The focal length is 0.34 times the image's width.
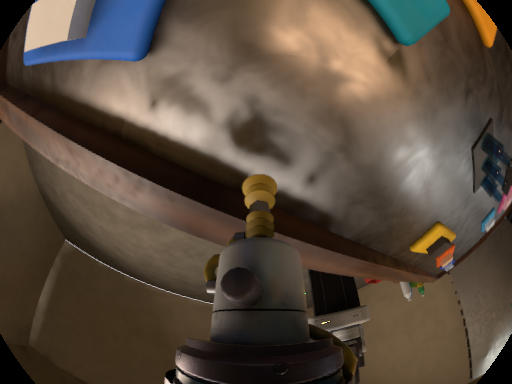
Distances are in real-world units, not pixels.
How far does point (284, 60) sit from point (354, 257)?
289 millimetres

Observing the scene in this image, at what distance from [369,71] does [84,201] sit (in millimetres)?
2612

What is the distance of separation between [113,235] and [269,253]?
2.797m

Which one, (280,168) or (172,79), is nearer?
(172,79)

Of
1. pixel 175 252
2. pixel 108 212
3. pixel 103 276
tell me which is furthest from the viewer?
pixel 103 276

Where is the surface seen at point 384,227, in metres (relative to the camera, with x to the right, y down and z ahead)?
(0.235, 0.065, 0.258)

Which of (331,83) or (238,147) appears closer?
(331,83)

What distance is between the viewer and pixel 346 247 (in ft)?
0.831

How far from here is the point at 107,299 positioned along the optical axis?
8.073 feet

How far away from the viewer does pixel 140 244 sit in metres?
1.951

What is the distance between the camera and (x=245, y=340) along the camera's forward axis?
4.1cm

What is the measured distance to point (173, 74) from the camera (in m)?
0.118

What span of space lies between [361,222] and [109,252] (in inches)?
146.93

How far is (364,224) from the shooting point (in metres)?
0.250

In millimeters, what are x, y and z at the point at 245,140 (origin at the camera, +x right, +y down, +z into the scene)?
(-10, -49, 164)

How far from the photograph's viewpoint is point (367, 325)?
2.550m

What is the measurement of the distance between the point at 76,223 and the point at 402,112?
366.2 cm

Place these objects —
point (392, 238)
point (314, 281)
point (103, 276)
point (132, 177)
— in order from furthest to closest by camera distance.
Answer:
point (103, 276), point (314, 281), point (392, 238), point (132, 177)

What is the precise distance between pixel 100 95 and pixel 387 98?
30.1 centimetres

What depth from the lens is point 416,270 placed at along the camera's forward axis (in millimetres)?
434

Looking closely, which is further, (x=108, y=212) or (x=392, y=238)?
(x=108, y=212)

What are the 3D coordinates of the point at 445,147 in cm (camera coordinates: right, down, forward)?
(27.8, -6.5, 14.3)

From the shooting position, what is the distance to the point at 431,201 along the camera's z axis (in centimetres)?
21.5
